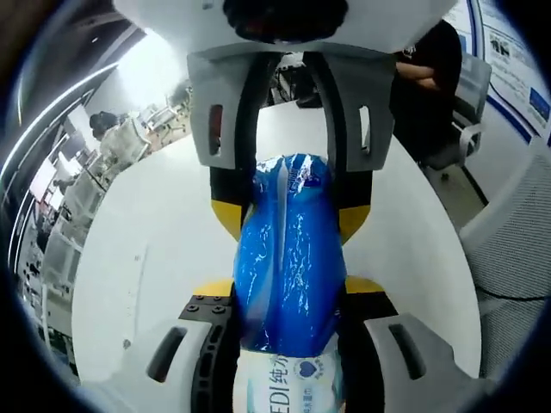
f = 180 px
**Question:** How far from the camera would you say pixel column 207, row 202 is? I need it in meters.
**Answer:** approximately 0.337 m

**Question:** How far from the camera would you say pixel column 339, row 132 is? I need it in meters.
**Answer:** approximately 0.078 m

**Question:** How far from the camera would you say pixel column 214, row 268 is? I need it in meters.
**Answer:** approximately 0.247 m

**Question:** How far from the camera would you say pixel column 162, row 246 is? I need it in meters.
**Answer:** approximately 0.298 m

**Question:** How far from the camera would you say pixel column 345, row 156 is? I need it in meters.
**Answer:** approximately 0.083 m

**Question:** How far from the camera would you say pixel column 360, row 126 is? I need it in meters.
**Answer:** approximately 0.073 m

